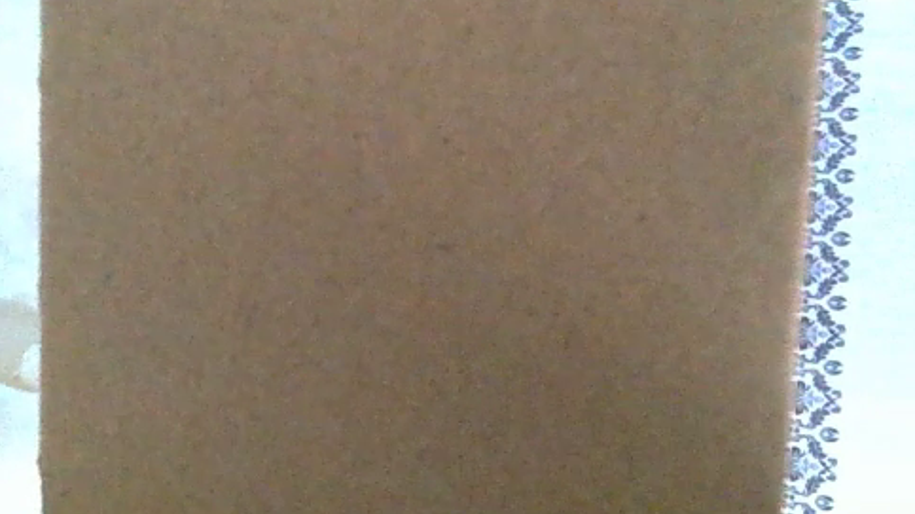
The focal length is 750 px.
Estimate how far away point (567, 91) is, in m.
0.05
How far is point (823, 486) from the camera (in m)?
0.65
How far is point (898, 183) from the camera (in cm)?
66.4
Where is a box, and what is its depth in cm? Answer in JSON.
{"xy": [432, 268], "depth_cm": 4.9}
